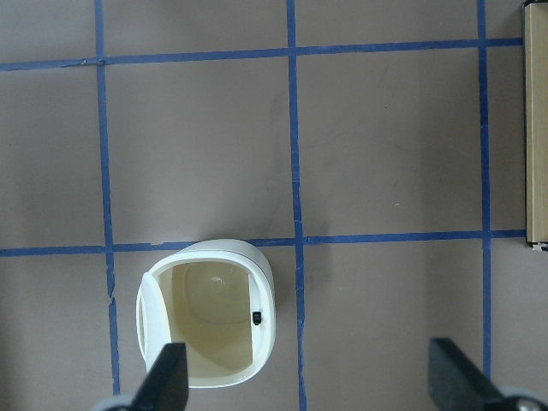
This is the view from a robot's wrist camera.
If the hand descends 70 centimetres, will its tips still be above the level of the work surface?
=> No
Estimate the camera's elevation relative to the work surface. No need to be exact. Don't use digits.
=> Forty-nine centimetres
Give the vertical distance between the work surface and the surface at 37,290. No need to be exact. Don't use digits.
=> Zero centimetres
